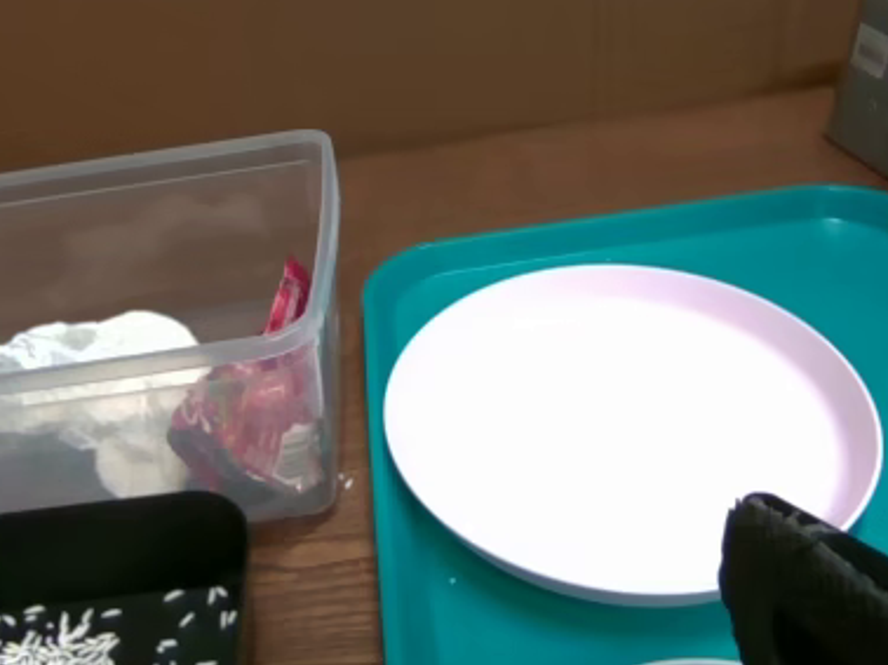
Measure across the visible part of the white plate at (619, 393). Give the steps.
Physical size ~ 17.9 cm
Edges: (386, 435), (879, 435)
Size in the image = 879 - 386 = 493 px
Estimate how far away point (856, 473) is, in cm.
26.3
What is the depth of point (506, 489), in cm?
29.5
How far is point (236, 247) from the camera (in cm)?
42.5
